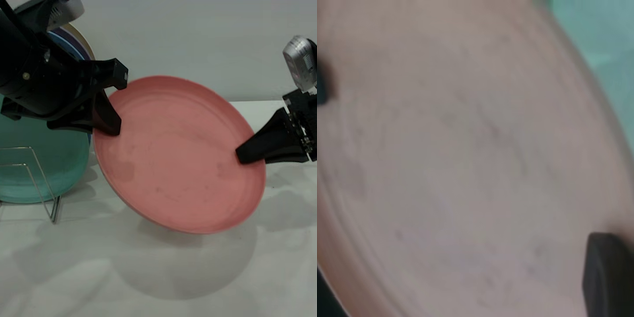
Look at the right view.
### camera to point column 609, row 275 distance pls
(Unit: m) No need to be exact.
Roughly 0.10 m.

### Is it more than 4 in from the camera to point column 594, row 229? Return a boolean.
true

